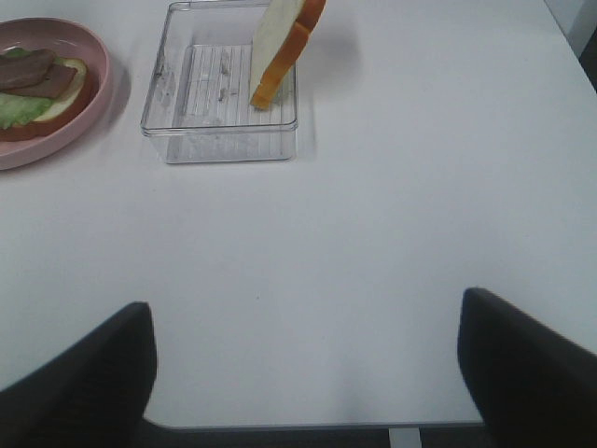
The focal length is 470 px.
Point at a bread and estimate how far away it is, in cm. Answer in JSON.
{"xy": [67, 106], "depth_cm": 44.3}
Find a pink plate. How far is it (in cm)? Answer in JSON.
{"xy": [69, 39], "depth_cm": 51.2}
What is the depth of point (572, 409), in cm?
7.5
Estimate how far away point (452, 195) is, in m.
0.403
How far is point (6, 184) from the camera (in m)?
0.424
